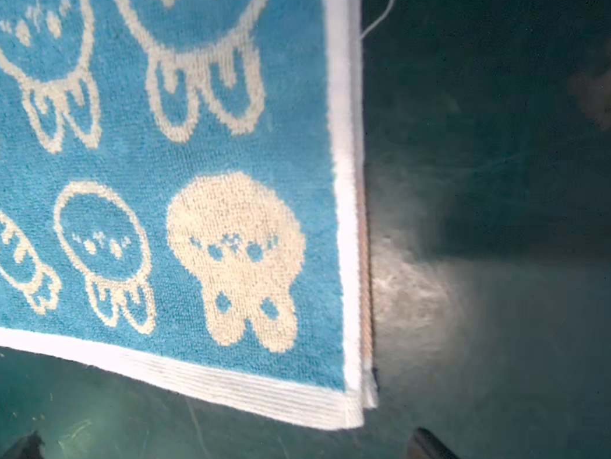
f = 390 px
1. camera distance: the spot at pixel (x=539, y=366) less than the spot at pixel (x=282, y=6)?
A. Yes
B. No
B.
2. I'd like to know the distance between the spot at pixel (x=539, y=366) and the spot at pixel (x=99, y=303).
A. 10.9 centimeters
B. 16.7 centimeters
B.
3. How far is the spot at pixel (x=46, y=296) from me, looking through this camera?
A. 79.5 centimeters
B. 48.1 centimeters
C. 29.1 centimeters
D. 17.6 centimeters
D.
4. What's the depth of the spot at pixel (x=475, y=26) in this frame?
A. 26.7 centimeters
B. 42.6 centimeters
C. 16.8 centimeters
D. 10.5 centimeters
D.
5. Depth comparison between the spot at pixel (x=271, y=41) and the spot at pixel (x=99, y=303): which is farther?
A. the spot at pixel (x=271, y=41)
B. the spot at pixel (x=99, y=303)
B.
6. Quick one: depth of the spot at pixel (x=171, y=390)?
A. 58.3 centimeters
B. 27.0 centimeters
C. 18.4 centimeters
D. 39.7 centimeters
C.
7. What distance separates the spot at pixel (x=475, y=26) from the spot at pixel (x=271, y=41)?
A. 7.8 centimeters
B. 4.9 centimeters
B.
